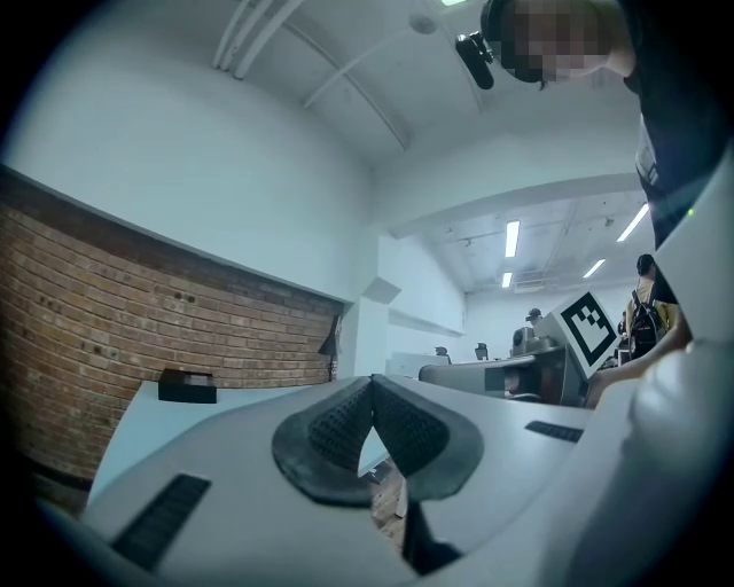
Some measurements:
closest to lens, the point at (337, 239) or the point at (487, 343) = the point at (337, 239)
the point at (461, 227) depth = 2.70 metres
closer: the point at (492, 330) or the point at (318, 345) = the point at (318, 345)
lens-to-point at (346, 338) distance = 1.36 metres
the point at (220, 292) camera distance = 0.78 metres
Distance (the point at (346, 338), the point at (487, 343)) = 5.22 metres
